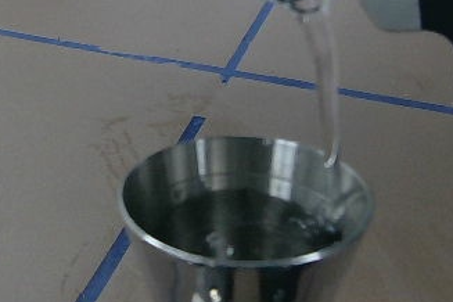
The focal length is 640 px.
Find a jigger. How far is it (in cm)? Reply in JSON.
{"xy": [247, 229], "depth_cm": 12.4}
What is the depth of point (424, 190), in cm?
43.9
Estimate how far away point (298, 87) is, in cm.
55.0
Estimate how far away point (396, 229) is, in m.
0.409
